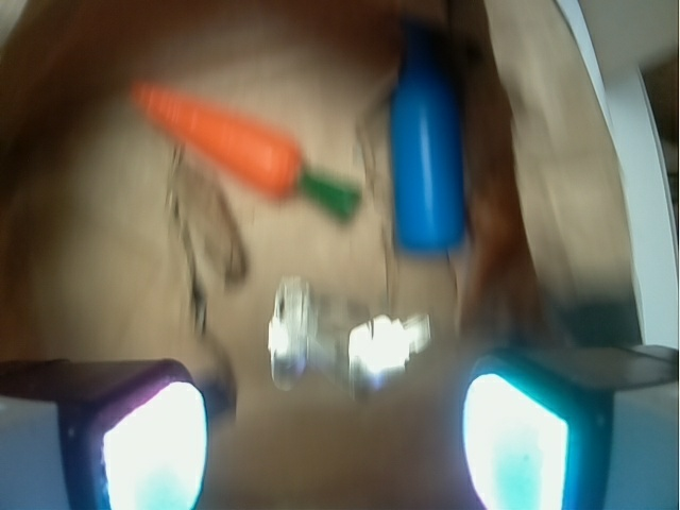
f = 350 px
Compute the depth of point (171, 72) in camera coordinates. Measure in cm. A rough figure will do. Say it as you would aloud.
Eighteen centimetres
Can you tell how far point (43, 323) is from the camera? Measure in cm. A rough figure will do. Say it as you would aloud.
Nineteen centimetres
Estimate the distance that separates point (320, 464) and point (186, 335). Measure in cm. A rough figure will do. Say it as you would aloud.
Ten centimetres
Tell me the distance between the camera and point (51, 335). Measure in cm. A rough figure will do. Say it as you would aloud.
Nineteen centimetres
Between point (171, 72) and point (43, 323), how far is it? Measure in cm. A rough figure will do. Say it as you would aloud.
Sixteen centimetres
Less than 10 centimetres from the camera: is that where point (345, 412) is?
No
What's the range from the camera to point (320, 464)? Measure in cm. A rough figure will do. Say it as you would aloud.
Nineteen centimetres
